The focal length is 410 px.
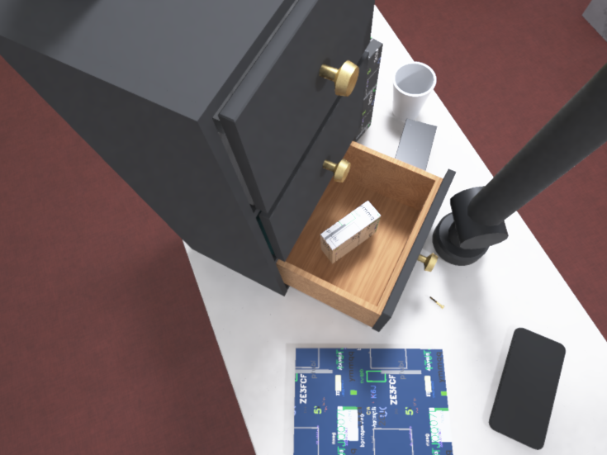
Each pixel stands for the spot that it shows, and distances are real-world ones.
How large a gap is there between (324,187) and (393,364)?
0.281m

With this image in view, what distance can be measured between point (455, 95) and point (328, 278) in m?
1.431

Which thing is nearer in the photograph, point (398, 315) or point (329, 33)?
point (329, 33)

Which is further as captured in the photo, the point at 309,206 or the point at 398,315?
the point at 398,315

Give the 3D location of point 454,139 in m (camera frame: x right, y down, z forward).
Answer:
(0.275, -0.159, 0.748)

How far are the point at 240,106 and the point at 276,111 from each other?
0.162ft

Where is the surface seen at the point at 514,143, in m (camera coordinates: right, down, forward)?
(0.857, -0.342, 1.670)

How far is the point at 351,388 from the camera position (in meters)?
0.596

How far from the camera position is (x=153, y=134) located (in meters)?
0.286

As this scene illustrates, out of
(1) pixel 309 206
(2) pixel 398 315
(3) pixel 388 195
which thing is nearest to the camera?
(1) pixel 309 206

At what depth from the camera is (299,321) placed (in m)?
0.646

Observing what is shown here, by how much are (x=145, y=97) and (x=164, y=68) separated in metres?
0.022

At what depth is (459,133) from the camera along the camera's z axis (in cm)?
75.2

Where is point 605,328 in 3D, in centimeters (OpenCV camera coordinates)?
(103.0, 34.4, 138.9)

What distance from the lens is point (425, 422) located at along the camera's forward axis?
57.4cm

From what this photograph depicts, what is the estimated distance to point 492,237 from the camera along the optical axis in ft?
1.831

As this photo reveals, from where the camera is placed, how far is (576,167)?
1614 mm

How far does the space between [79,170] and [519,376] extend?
5.770 feet

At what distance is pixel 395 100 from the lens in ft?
2.398

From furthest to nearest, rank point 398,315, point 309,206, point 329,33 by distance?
point 398,315
point 309,206
point 329,33

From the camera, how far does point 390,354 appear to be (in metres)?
0.609

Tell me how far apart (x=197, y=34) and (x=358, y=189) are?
48.3 centimetres
